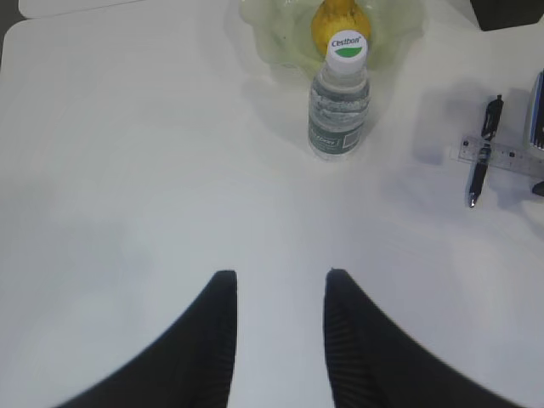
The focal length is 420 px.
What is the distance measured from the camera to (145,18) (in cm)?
58.5

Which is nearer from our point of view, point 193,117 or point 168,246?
point 168,246

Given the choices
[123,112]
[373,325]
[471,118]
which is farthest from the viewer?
[123,112]

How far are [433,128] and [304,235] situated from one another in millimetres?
198

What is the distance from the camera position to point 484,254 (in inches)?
17.35

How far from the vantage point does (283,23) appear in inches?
21.92

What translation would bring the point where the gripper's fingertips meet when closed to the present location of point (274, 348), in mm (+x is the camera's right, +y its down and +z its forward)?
(1, 129, 307)

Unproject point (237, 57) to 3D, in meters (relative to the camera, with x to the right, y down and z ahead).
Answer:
(-0.045, -0.175, 0.550)

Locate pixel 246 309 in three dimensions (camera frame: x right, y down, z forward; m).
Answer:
(-0.027, 0.126, 0.442)

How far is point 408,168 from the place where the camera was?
18.86 inches

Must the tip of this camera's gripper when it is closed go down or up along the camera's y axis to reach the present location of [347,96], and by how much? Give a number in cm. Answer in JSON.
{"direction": "up", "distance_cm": 11.5}

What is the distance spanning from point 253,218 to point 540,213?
1.009 feet

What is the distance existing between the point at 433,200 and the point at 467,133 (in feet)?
0.302

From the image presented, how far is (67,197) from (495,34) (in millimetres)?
564

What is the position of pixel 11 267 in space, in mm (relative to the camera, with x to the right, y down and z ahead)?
(-296, 87, 480)

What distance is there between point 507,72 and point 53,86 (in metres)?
0.577

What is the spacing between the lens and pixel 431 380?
0.068 metres

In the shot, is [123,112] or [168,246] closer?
[168,246]

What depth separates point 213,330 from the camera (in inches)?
3.33

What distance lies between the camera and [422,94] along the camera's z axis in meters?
0.509

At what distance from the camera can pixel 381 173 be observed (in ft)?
1.574

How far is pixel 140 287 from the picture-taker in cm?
46.0

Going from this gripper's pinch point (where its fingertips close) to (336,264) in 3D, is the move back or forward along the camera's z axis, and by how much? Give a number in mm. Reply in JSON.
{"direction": "forward", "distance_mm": 329}

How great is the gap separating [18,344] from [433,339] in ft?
1.424

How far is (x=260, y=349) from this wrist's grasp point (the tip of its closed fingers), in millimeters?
334

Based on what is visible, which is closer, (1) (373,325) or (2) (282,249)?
(1) (373,325)

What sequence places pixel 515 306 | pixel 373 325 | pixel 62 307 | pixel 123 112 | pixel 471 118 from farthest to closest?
pixel 123 112 > pixel 471 118 > pixel 62 307 > pixel 515 306 > pixel 373 325
